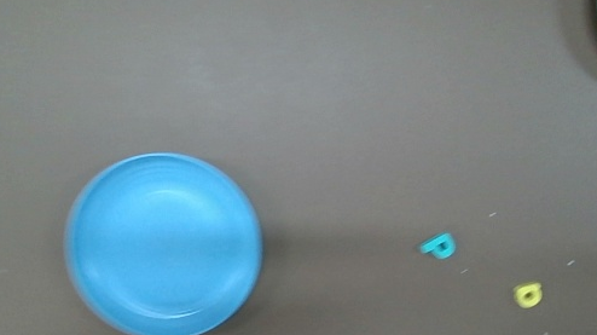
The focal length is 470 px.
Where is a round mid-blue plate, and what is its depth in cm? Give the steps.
Position in the image: (163, 231)
Edges: (65, 246), (261, 246)
Apparent span = 261 - 65 = 196 px
Real span ~ 20.1 cm
Distance from the camera = focal length * real span / apparent span = 470 * 20.1 / 196 = 48.2 cm
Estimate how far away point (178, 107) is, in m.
0.482
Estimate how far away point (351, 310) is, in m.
0.523
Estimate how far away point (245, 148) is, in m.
0.491
